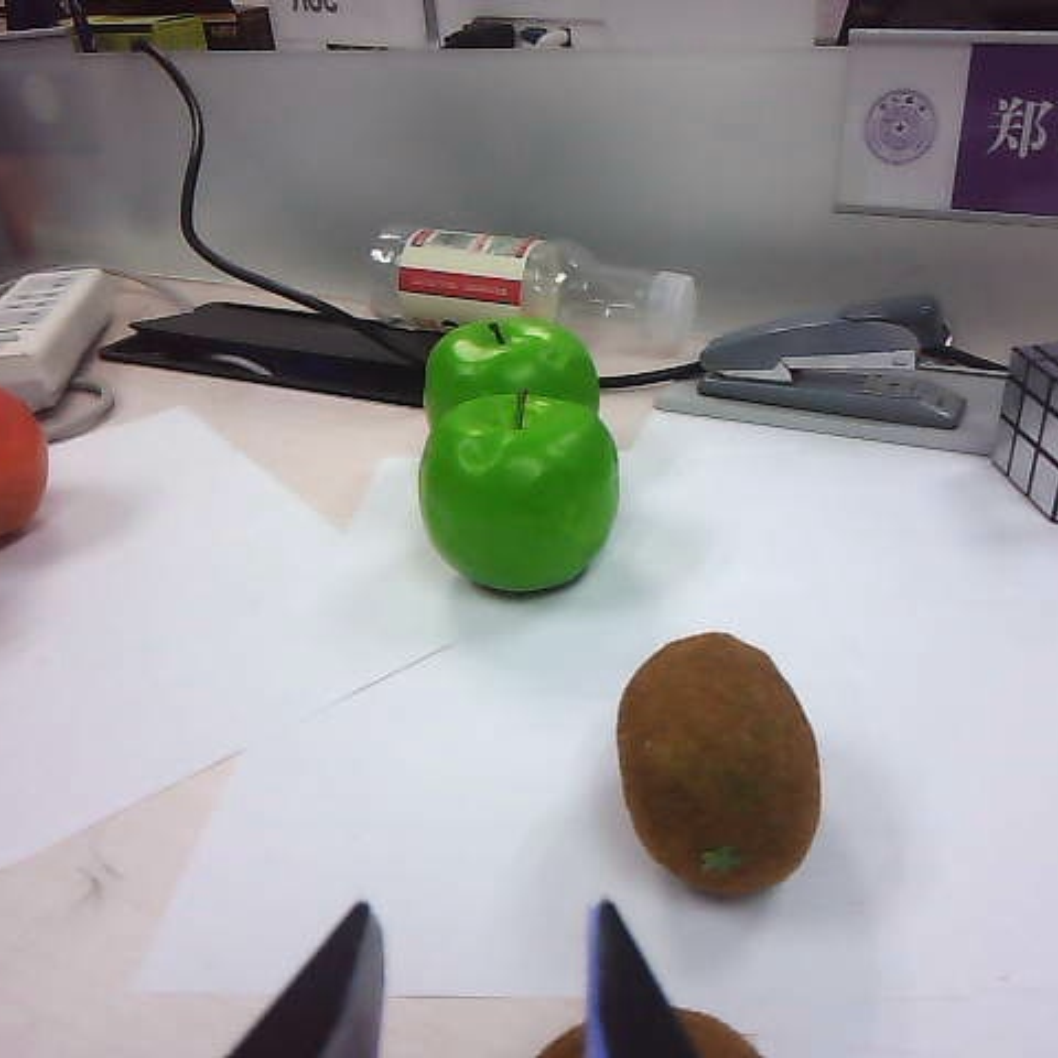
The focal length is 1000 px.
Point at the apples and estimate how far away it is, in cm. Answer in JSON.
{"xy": [516, 492], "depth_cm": 36.2}
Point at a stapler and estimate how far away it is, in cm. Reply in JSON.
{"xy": [829, 364], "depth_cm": 51.5}
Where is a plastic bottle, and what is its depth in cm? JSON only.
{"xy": [523, 274], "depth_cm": 59.5}
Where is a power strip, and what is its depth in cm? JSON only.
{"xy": [25, 331], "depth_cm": 58.2}
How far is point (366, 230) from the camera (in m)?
0.715
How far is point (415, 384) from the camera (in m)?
0.576
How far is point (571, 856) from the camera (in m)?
0.287
